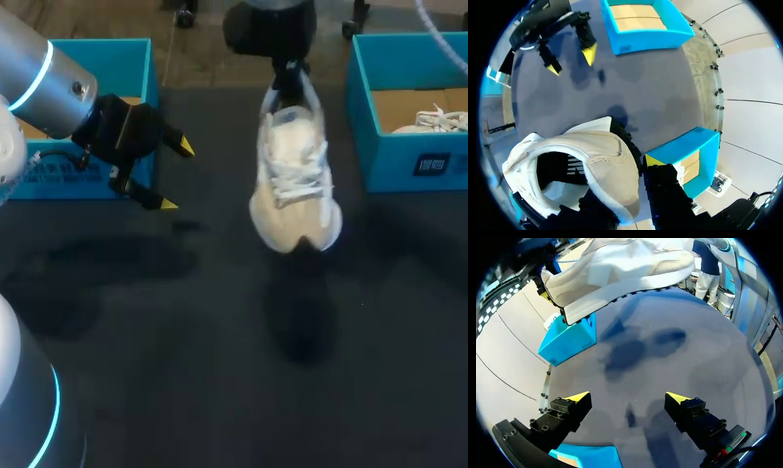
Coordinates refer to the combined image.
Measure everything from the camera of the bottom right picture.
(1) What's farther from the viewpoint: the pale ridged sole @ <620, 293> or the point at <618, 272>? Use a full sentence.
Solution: Between the pale ridged sole @ <620, 293> and the point at <618, 272>, the greater distance from the camera belongs to the pale ridged sole @ <620, 293>.
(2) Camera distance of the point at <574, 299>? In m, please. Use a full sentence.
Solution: In camera coordinates, the point at <574, 299> has a depth of 0.12 m.
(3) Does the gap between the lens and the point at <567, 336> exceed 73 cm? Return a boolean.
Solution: False
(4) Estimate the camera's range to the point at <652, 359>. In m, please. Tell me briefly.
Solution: The point at <652, 359> is at a depth of 0.31 m.
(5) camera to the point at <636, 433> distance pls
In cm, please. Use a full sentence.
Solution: The range from the camera to the point at <636, 433> is 20 cm.
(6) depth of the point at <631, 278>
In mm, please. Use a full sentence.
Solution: The point at <631, 278> appears at a camera distance of 107 mm.
